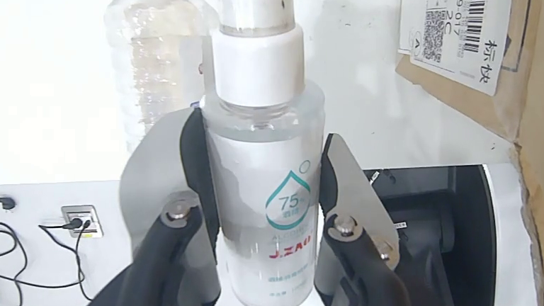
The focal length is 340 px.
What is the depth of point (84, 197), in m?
1.067
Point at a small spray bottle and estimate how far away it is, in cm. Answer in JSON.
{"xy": [263, 110], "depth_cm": 10.3}
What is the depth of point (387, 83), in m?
0.268
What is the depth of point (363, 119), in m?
0.282
